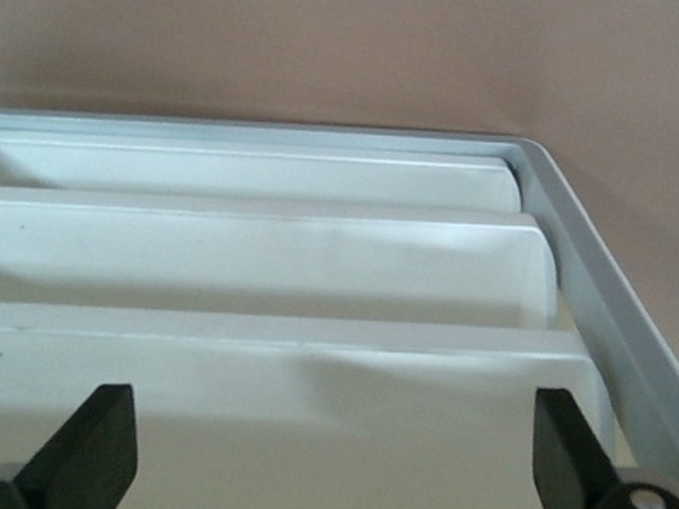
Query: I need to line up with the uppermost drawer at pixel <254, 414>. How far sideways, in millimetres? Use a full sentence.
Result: The side offset from the fingertips to the uppermost drawer at pixel <254, 414> works out to 26 mm left.
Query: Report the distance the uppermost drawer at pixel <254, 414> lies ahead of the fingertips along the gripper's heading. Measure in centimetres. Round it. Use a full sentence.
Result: Only counting the approach direction, the uppermost drawer at pixel <254, 414> is forward of the fingertip plane by 3 cm.
